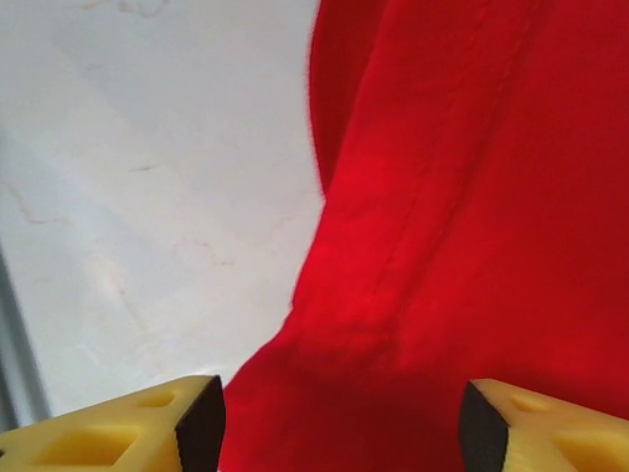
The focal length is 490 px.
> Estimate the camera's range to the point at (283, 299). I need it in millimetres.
230 millimetres from the camera.
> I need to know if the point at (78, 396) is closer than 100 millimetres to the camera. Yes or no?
No
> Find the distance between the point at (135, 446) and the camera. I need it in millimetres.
That's 68 millimetres.
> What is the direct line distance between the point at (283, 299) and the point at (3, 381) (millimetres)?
They're about 152 millimetres apart.
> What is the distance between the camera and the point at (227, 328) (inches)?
Depth: 9.1 inches.
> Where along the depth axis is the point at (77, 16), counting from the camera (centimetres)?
Its depth is about 36.7 centimetres.
